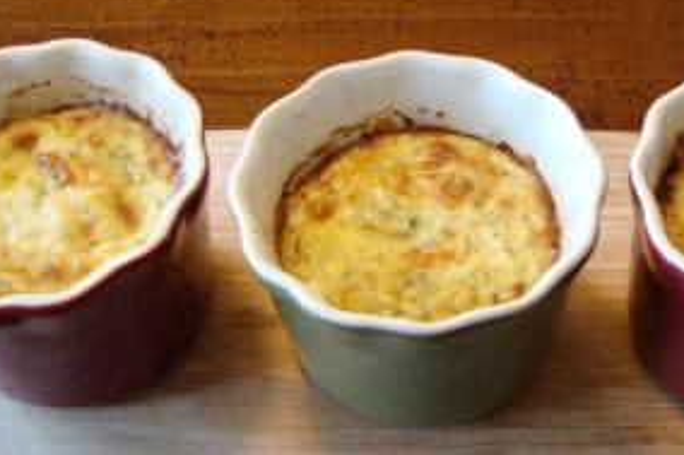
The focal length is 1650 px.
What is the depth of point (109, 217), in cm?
44.5
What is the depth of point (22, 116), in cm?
48.0
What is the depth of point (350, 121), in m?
0.473
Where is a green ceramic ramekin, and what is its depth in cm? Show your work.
Position in the image: (398, 345)
Endpoints: (413, 51), (427, 422)
Span in the image = √((427 - 413)² + (422 - 51)²) = 371 px
True span ≈ 9.8 cm
Distance from the camera = focal length · true span / span in the image = 1650 · 9.8 / 371 = 43.6 cm
